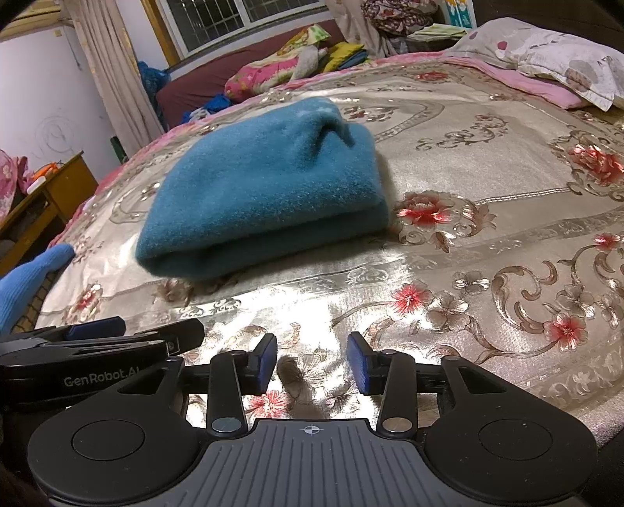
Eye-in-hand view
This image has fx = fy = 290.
Query: does the camera sit more than 500 mm from the point at 386,135
Result: No.
Query: does the camera sit more than 600 mm from the point at 443,165
Result: No.
Query: does the camera sit more than 700 mm from the point at 308,62
Result: Yes.
Query: does the camera sit more than 3000 mm from the point at 154,83
Result: No.
Query: does the camera sit more than 3000 mm from the point at 283,39
Result: No.
Query: does the camera sit more than 400 mm from the point at 201,313
Result: No.
Query: Could you tell me how far apart the point at 154,83 and the point at 283,39 really are in mm? Digits only.
Result: 1190
